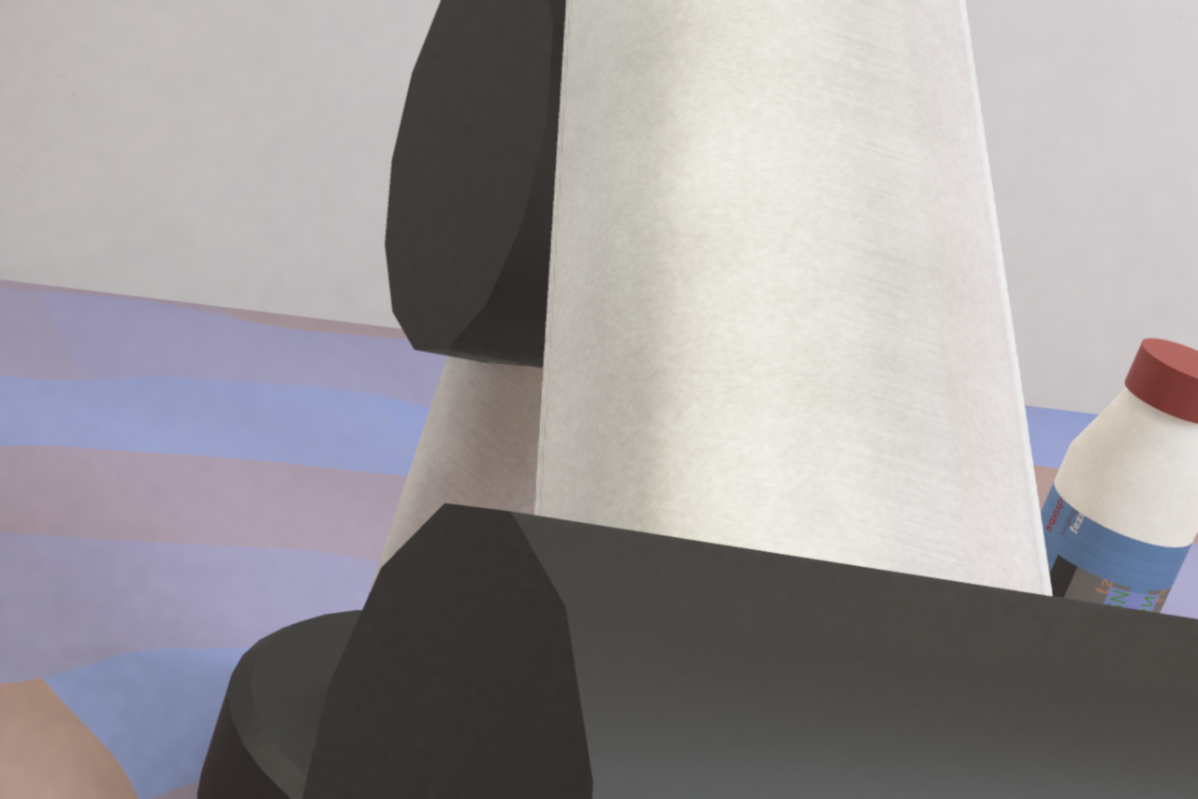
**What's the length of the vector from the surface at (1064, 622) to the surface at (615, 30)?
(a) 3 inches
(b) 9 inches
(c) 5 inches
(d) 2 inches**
c

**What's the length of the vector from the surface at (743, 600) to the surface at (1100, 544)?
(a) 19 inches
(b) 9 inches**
a

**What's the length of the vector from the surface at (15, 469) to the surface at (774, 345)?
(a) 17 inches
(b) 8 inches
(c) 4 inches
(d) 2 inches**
a

